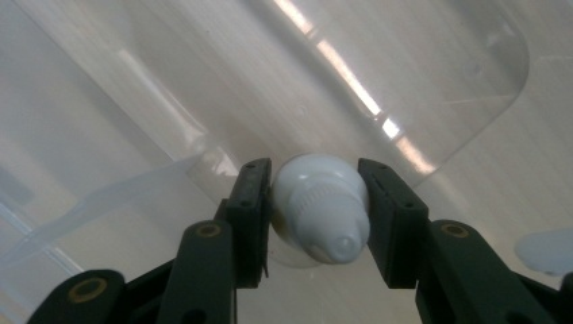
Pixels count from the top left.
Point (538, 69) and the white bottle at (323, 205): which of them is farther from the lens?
Point (538, 69), I'd say.
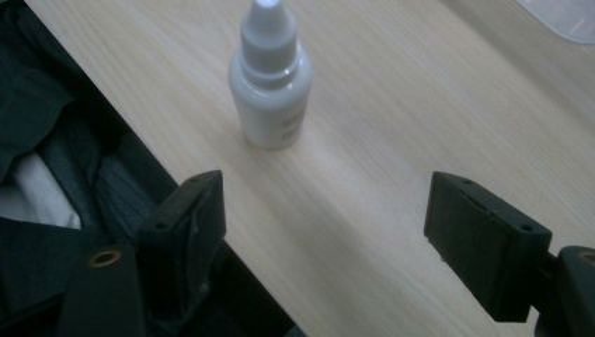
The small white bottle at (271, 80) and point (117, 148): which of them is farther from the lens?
Point (117, 148), I'd say.
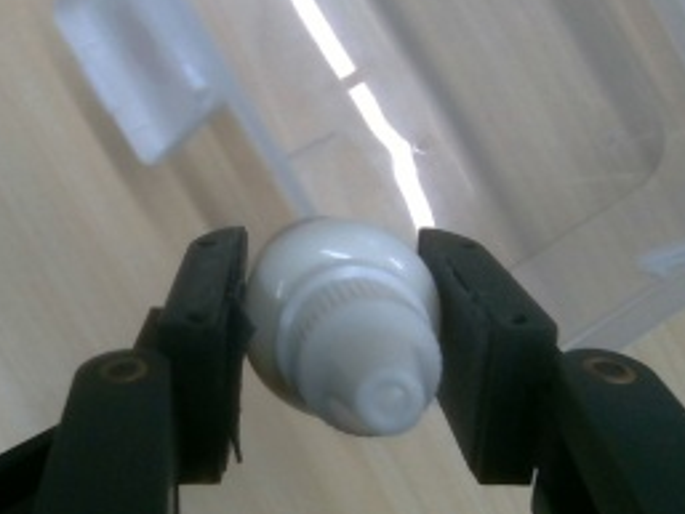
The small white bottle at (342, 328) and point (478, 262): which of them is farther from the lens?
Point (478, 262), I'd say.
